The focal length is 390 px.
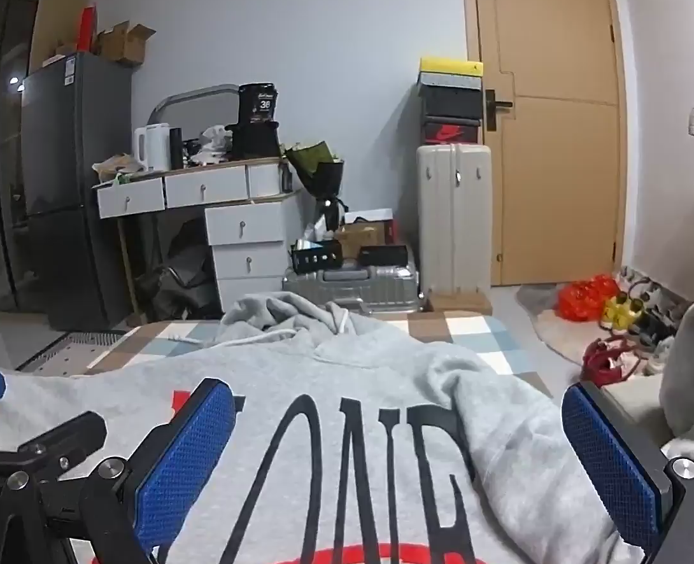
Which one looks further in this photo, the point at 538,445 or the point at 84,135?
the point at 84,135

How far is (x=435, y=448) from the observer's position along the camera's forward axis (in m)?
0.308

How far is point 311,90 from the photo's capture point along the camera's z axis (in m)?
1.725

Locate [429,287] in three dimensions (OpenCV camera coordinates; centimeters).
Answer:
(30.8, 2.1, 145.1)

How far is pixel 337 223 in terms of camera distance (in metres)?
1.543

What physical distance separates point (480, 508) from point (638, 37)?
7.431 feet

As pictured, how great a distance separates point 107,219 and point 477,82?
1.781m

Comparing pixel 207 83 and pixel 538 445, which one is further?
pixel 207 83

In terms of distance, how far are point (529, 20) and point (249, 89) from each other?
1.389 m

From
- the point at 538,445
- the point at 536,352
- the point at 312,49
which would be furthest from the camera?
the point at 312,49

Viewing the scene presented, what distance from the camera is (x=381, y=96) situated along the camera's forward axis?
1697 millimetres

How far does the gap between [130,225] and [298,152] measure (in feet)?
3.039

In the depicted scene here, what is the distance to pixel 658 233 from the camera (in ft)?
4.906

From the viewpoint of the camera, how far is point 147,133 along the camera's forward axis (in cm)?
139.7

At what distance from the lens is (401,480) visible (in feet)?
0.908

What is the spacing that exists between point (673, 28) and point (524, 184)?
1133 mm

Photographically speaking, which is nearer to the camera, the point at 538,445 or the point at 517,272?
the point at 538,445

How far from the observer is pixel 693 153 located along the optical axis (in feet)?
3.668

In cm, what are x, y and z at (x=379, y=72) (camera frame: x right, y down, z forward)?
(13.0, -98.3, 166.5)

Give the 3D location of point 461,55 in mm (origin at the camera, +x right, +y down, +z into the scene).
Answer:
(516, -1079, 1591)

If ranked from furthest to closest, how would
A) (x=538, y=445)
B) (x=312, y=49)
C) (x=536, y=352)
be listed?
(x=312, y=49) > (x=536, y=352) > (x=538, y=445)

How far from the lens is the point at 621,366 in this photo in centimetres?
90.1

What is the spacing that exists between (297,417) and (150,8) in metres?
2.393
